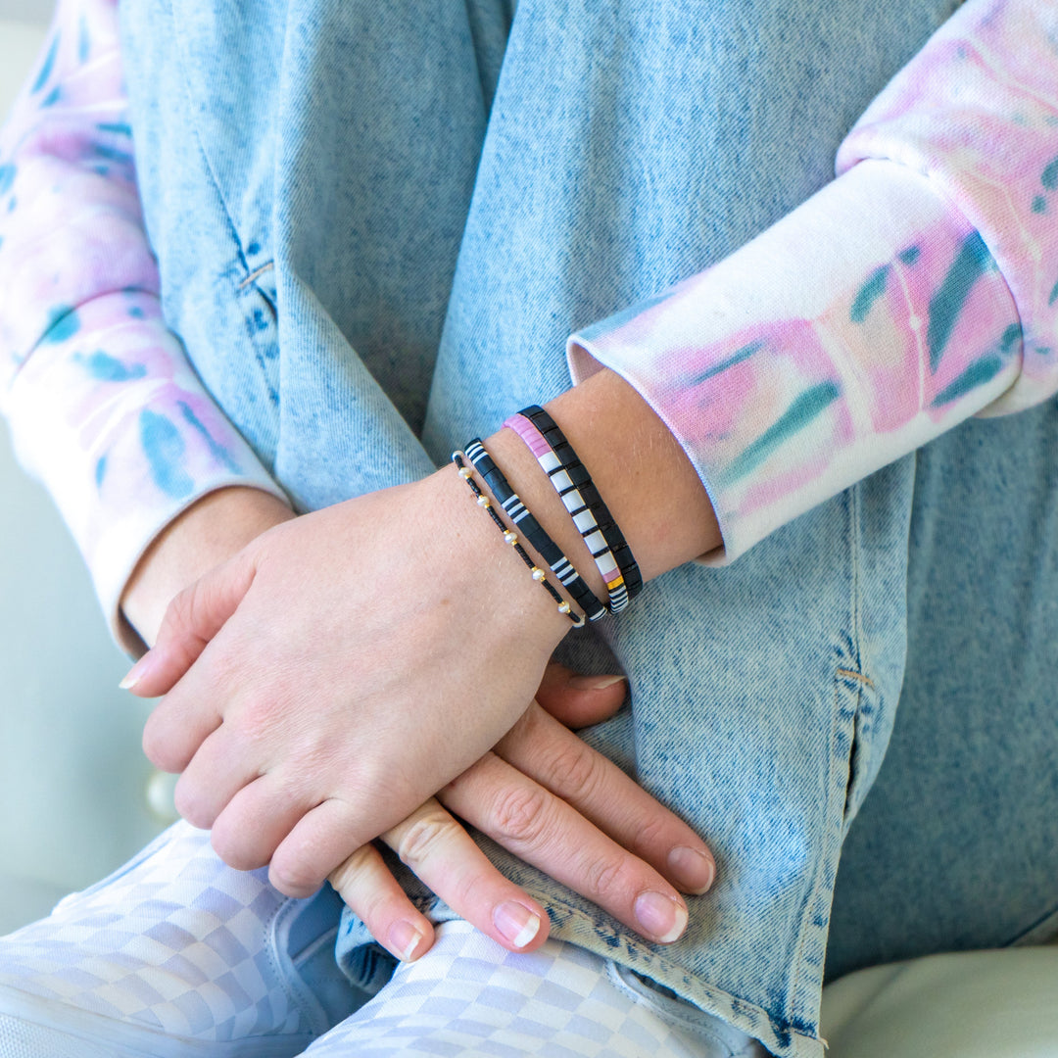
Operator: Say the depth of point <994, 260>. Reply in plain English.
Robot: About 369 millimeters.
Operator: Say the depth of the black beaded bracelet seen at <582, 504>. Reply in plain English.
Robot: About 367 millimeters.
Operator: Say the depth of point <777, 345>. Reply in plain English.
Robot: About 365 millimeters.
Operator: Say the depth of point <258, 836>. Reply in plain English.
Robot: About 387 millimeters.
Operator: Say the depth of point <394, 338>. Reply in plain English.
Robot: About 453 millimeters.
Operator: Distance, point <777, 345> to the black beaded bracelet seen at <582, 504>? Reply in plain English.
Robot: Just about 66 millimeters.
Operator: Could you tell me how far apart point <994, 260> and point <258, 836> really are? Reply in plain English.
Robot: 252 millimeters or so.
